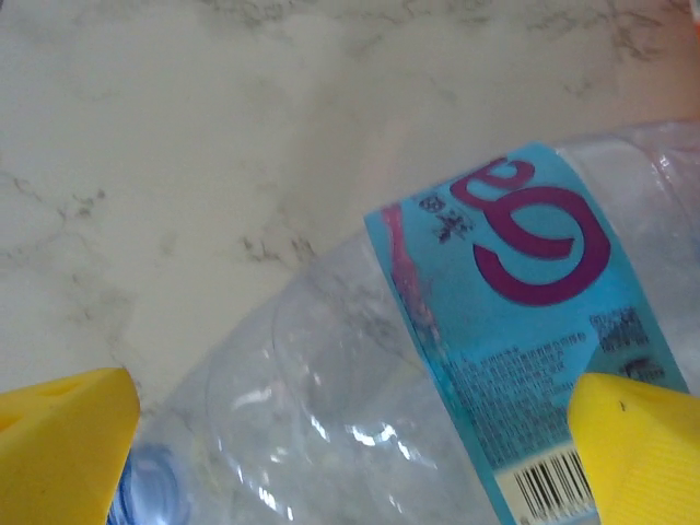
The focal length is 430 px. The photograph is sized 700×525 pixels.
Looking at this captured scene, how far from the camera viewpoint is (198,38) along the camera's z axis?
0.526 feet

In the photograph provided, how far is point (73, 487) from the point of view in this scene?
76 mm

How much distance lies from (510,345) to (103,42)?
18.6 centimetres

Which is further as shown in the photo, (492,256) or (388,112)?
(388,112)

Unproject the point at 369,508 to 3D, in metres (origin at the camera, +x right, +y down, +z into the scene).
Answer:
(0.007, 0.084, 0.144)

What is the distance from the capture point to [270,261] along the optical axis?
0.153 m

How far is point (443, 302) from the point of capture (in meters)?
0.092

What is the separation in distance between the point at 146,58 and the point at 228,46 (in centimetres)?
3.5

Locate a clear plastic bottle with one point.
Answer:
(436, 361)

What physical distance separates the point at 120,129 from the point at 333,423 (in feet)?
0.452

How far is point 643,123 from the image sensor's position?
0.129m

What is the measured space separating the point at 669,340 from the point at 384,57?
12.6cm

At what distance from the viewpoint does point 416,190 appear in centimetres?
14.3

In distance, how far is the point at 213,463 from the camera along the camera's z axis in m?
0.156

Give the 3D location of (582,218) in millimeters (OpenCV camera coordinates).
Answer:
(49, -9, 89)

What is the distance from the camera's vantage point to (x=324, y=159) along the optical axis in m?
0.149

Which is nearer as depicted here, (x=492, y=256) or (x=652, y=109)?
(x=492, y=256)

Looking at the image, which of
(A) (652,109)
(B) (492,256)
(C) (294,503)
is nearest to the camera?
(B) (492,256)
